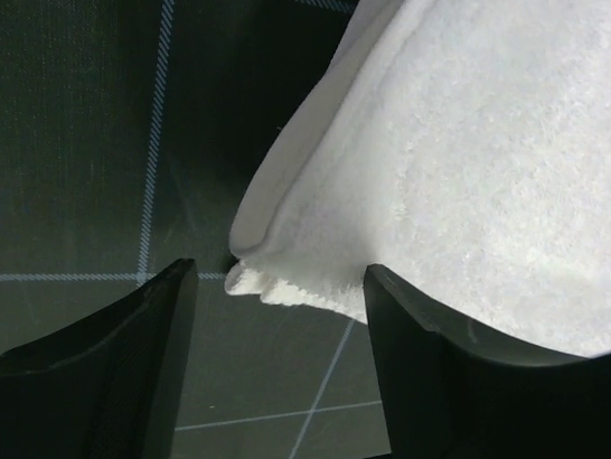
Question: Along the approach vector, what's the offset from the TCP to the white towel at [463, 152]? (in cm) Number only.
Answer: 3.4

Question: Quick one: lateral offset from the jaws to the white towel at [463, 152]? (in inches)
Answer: 2.6 right

